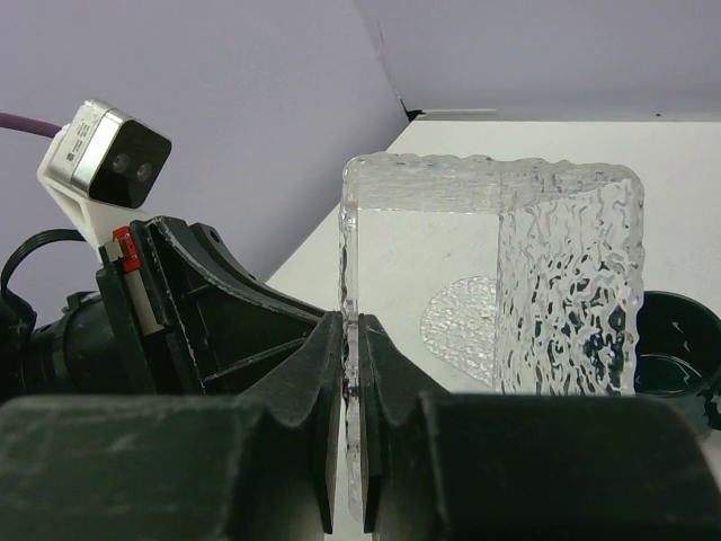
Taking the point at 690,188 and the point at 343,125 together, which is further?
the point at 343,125

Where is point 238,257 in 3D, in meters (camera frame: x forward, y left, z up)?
(0.792, 0.214, 0.020)

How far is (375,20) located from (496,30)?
24.5cm

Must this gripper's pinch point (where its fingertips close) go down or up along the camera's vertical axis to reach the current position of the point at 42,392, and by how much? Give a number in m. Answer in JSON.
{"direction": "down", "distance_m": 0.039}

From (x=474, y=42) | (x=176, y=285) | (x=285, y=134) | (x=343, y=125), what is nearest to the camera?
(x=176, y=285)

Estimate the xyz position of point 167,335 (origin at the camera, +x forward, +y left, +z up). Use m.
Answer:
(0.192, 0.083, -0.029)

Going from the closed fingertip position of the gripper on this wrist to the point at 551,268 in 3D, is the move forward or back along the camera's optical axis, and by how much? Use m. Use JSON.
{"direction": "forward", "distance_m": 0.019}

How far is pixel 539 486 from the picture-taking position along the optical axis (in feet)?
0.097

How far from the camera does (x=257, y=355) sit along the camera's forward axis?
200 millimetres

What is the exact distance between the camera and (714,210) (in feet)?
1.482

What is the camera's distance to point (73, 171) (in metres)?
0.198

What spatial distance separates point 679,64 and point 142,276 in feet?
2.183

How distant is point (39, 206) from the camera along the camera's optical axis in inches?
23.05

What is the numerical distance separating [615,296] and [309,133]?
75.1 cm

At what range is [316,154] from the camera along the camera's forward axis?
2.763 feet

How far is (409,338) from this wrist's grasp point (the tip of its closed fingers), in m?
0.390

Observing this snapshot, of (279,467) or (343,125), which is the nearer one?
(279,467)

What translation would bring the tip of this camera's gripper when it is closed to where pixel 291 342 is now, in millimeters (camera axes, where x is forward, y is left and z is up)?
(51, 27, -14)

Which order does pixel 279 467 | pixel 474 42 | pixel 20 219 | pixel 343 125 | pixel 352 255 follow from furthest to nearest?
pixel 343 125 → pixel 474 42 → pixel 20 219 → pixel 352 255 → pixel 279 467

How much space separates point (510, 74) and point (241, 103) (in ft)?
1.458

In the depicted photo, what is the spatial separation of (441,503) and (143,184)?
0.764ft

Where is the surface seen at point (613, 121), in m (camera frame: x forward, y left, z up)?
(0.614, -0.357, 0.207)

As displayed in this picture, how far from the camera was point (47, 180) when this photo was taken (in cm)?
20.0

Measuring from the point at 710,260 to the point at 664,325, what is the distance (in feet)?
0.433

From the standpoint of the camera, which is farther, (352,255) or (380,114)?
(380,114)

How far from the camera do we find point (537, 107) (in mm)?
732

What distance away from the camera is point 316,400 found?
76 millimetres
